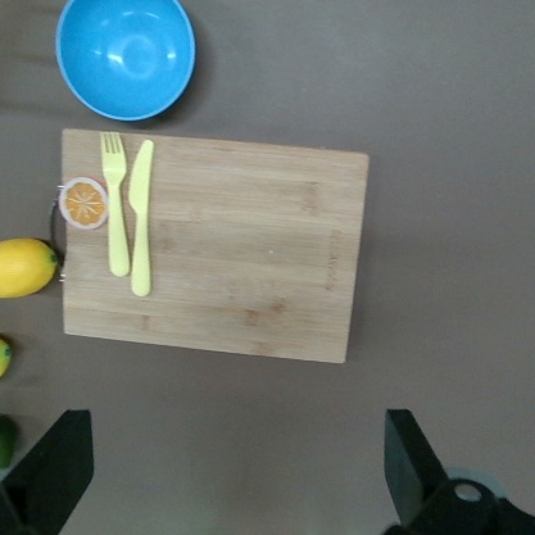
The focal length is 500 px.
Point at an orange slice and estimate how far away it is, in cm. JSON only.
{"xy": [82, 198], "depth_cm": 54.9}
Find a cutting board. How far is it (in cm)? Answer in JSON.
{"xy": [257, 221], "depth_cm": 54.6}
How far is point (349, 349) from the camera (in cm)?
57.7
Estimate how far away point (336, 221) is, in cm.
54.0
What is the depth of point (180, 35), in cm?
49.5
